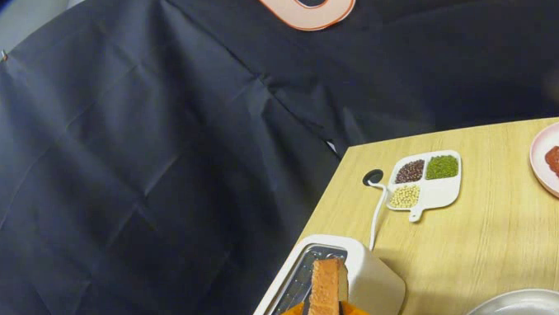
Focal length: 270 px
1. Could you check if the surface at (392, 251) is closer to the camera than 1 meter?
yep
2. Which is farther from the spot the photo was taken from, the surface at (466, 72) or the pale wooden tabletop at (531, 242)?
the surface at (466, 72)
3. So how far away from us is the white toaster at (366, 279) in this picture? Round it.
0.26 meters
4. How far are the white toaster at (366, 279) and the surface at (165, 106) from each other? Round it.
0.83 meters
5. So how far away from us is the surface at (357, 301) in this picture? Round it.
0.24 meters
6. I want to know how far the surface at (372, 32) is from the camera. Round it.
0.59 meters
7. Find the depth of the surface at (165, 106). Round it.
0.83 meters
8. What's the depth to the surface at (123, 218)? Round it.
0.71 meters
